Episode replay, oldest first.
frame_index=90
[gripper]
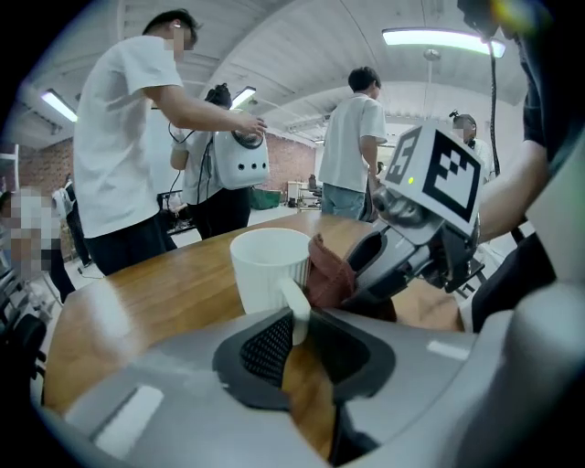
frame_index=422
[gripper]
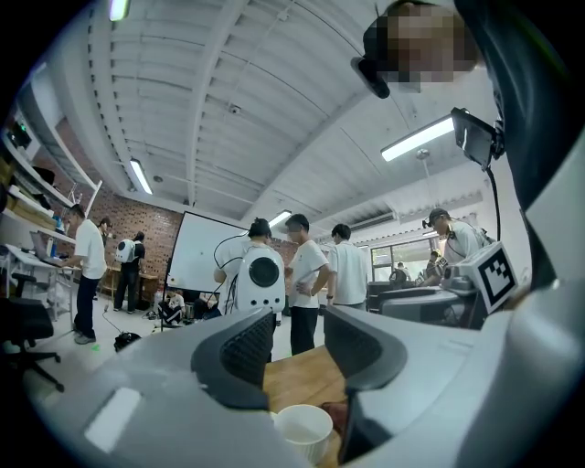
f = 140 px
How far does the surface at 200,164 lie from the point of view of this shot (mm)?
2032
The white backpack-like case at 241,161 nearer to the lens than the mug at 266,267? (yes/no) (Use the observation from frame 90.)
no
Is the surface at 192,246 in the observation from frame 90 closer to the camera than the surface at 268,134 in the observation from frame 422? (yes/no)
yes
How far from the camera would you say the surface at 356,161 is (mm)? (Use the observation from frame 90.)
654
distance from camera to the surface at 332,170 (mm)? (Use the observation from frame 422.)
2074
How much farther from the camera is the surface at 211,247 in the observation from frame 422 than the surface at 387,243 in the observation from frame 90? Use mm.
1374
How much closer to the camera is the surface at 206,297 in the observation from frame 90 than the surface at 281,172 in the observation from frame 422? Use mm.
1872
